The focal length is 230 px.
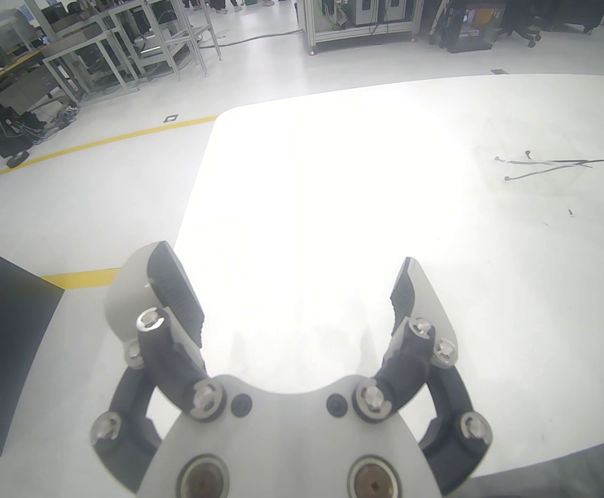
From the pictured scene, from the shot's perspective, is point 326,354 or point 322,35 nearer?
point 326,354

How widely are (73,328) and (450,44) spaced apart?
3763mm

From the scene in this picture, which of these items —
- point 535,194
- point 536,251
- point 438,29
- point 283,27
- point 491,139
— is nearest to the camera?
point 536,251

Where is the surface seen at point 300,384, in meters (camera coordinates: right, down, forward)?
(0.006, 0.113, 0.185)

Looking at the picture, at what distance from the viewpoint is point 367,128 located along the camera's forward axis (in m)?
0.38

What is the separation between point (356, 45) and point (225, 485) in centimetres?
349.3

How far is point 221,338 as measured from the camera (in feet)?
0.71

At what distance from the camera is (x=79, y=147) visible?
209.0 centimetres

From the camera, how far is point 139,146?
188.0 cm

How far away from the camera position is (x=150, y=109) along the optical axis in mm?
2284

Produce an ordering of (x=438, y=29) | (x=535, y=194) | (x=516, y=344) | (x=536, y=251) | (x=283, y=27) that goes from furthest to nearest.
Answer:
(x=283, y=27) → (x=438, y=29) → (x=535, y=194) → (x=536, y=251) → (x=516, y=344)

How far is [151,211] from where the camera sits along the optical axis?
1.41 meters

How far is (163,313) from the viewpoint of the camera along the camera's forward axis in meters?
0.07

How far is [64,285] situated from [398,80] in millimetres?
2857

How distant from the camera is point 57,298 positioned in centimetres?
114.6

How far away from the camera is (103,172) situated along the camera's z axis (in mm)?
1760

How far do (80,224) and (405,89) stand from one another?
1956 mm

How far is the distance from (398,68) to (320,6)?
1098mm

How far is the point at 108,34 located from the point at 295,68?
2210mm

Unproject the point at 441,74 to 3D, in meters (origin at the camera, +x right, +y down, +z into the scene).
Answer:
(1.305, -1.532, 1.858)

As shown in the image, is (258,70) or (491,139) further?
(258,70)

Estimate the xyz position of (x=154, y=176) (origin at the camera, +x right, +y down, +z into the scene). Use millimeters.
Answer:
(-1011, -526, 1605)

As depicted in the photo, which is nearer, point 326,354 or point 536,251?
point 326,354
